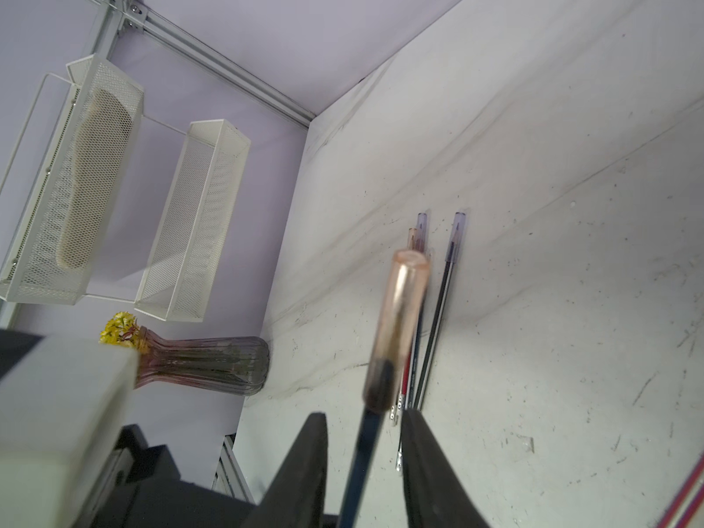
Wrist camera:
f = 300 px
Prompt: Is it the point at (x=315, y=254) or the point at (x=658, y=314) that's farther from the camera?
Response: The point at (x=315, y=254).

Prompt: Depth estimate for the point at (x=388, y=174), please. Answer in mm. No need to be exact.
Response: 409 mm.

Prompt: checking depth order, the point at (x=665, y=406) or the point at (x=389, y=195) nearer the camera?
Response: The point at (x=665, y=406).

